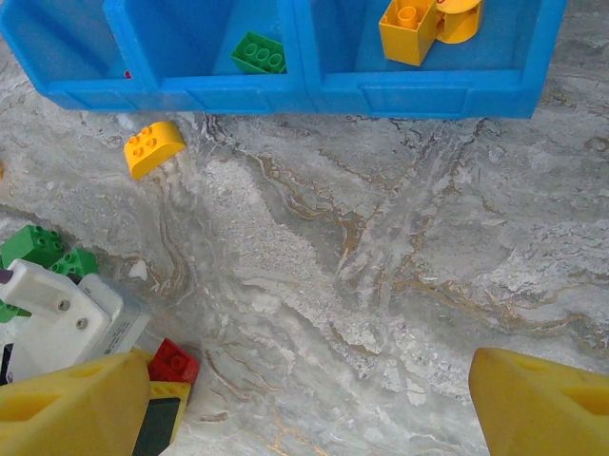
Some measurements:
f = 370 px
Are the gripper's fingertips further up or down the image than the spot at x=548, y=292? Down.
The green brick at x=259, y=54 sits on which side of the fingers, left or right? Left.
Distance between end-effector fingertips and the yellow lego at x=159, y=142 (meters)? 0.322 meters.
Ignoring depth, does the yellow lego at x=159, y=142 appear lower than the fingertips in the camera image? No.
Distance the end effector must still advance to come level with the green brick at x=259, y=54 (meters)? 0.309 meters.
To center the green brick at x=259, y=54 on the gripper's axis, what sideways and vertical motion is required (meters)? 0.043 meters to the left; 0.072 meters up.
